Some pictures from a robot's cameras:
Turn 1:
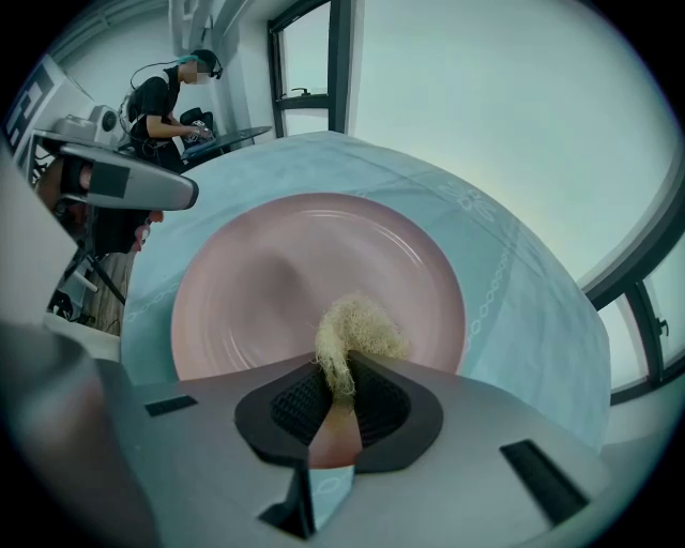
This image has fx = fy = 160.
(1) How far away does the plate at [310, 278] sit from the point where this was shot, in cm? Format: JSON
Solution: {"answer_cm": 17}
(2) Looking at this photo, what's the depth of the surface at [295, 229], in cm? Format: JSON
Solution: {"answer_cm": 20}
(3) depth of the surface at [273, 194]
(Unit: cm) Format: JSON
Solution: {"answer_cm": 26}
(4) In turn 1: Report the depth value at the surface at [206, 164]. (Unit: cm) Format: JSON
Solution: {"answer_cm": 39}
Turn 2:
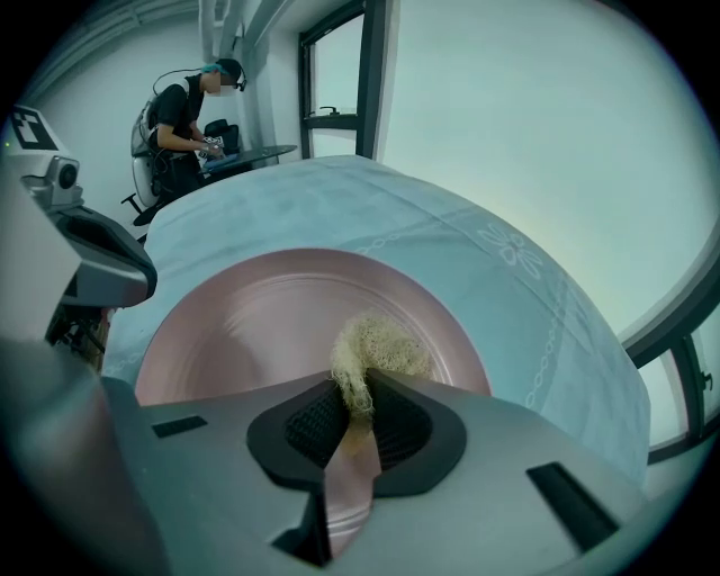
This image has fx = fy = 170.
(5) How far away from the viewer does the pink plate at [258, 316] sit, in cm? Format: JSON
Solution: {"answer_cm": 14}
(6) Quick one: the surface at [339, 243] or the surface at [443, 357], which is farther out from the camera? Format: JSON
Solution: {"answer": "surface at [339, 243]"}
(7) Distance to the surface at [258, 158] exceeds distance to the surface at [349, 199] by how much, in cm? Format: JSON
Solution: {"answer_cm": 50}
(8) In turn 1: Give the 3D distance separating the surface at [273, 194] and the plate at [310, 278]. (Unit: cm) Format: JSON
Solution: {"answer_cm": 19}
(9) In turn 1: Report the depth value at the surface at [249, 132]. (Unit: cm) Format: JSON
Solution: {"answer_cm": 90}
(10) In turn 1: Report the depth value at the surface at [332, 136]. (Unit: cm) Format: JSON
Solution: {"answer_cm": 55}
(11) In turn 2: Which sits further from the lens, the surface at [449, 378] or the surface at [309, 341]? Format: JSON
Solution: {"answer": "surface at [309, 341]"}
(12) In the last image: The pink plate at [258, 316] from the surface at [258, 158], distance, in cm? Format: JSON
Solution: {"answer_cm": 120}
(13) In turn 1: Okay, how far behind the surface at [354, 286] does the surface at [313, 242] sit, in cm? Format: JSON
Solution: {"answer_cm": 3}
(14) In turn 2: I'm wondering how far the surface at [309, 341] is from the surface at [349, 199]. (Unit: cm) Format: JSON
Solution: {"answer_cm": 28}
